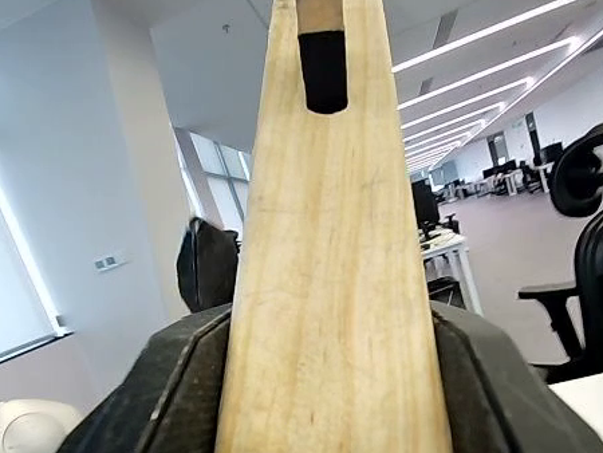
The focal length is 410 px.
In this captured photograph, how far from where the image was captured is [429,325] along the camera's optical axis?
75 millimetres

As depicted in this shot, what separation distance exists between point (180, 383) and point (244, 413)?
0.048 feet

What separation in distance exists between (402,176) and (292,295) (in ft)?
0.130

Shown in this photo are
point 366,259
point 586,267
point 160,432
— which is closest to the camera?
point 160,432

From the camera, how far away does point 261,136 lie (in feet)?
0.368

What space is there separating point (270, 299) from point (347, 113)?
5.6cm

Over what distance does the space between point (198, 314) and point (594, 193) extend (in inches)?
38.72

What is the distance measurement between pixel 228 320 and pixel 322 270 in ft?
0.073

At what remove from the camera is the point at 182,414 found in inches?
2.34

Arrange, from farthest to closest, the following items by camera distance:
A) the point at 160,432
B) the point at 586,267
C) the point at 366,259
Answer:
1. the point at 586,267
2. the point at 366,259
3. the point at 160,432

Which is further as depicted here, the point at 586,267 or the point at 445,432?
the point at 586,267

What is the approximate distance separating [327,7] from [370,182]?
0.043 meters

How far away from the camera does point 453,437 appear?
6.1 cm

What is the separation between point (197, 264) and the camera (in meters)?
0.128

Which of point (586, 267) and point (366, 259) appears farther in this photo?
point (586, 267)

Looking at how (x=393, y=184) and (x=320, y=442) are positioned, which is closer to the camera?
(x=320, y=442)

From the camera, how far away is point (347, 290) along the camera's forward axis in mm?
83

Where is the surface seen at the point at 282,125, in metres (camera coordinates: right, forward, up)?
(-0.005, 0.113, 0.026)

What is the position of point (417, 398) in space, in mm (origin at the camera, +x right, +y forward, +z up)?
(20, 67, -30)

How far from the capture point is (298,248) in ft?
0.298

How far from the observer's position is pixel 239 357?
7.6 cm

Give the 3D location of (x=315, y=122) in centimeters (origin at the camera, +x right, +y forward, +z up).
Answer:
(0.4, 11.2, 2.7)

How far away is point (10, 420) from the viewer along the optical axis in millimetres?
242
